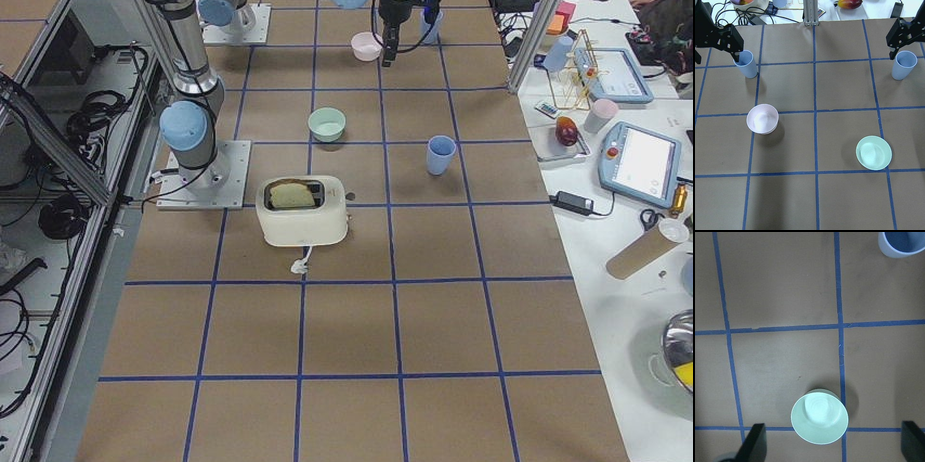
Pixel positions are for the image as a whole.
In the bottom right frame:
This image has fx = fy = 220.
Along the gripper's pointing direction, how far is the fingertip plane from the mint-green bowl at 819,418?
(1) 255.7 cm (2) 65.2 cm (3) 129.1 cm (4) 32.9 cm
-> 4
